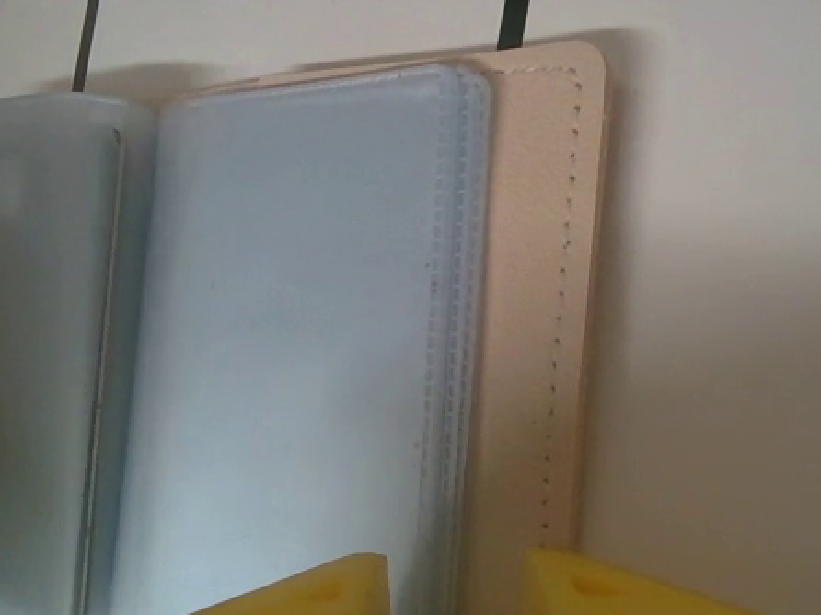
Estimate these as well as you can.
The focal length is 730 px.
- How much space is there between your fingertips and the thin tan bifold card holder near column 566, row 297?
- 4.0 centimeters.
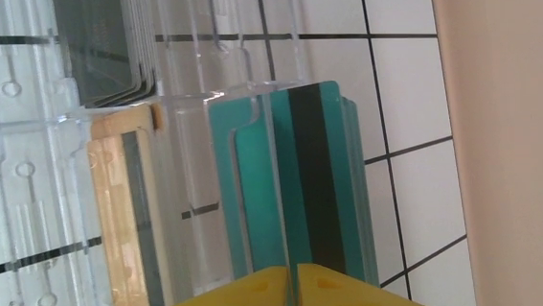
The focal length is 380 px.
- How much space is there between your fingertips and the teal card near column 314, row 180?
- 3.0 centimeters.
